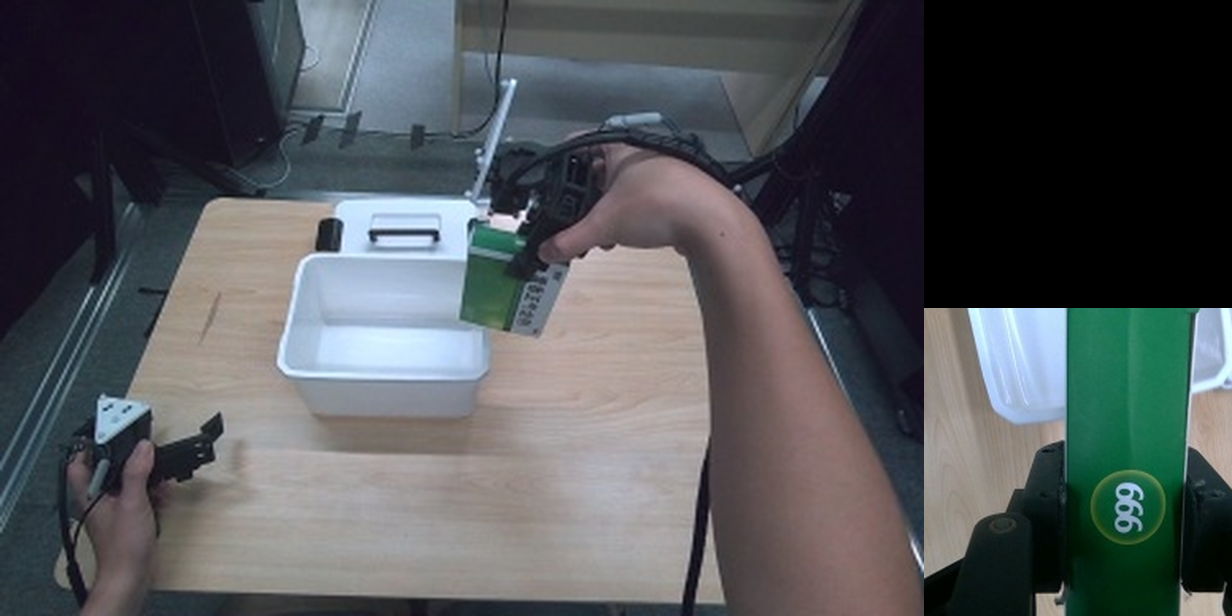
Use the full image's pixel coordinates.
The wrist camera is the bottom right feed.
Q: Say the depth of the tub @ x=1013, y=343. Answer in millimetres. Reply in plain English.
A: The tub @ x=1013, y=343 has a depth from the camera of 348 mm.
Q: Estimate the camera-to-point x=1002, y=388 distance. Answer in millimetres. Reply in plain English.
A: Point x=1002, y=388 lies at roughly 239 mm from the camera.
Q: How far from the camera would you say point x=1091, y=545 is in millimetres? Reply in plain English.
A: The camera is separated from point x=1091, y=545 by 84 mm.
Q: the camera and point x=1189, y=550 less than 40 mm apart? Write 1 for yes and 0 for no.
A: 0
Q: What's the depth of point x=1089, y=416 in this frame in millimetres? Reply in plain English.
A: Looking through the camera, point x=1089, y=416 is about 78 mm away.
